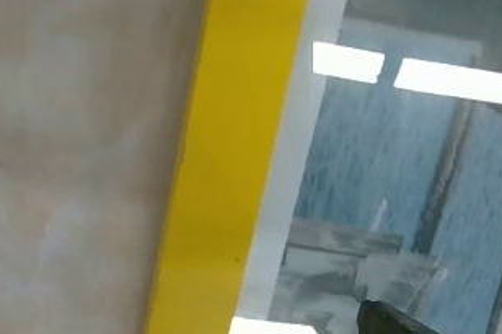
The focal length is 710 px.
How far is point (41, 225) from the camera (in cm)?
18.2
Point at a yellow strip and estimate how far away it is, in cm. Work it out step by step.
Location: (225, 111)
Edge pixels: (167, 217), (251, 236)
Size in the image = √((251 − 167)² + (236 − 217)²) = 86 px
Physical size ≈ 2.1 cm
Depth = focal length × physical size / size in the image = 710 × 2.1 / 86 = 17.3 cm
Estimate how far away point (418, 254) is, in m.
0.180
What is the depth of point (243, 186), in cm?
17.1
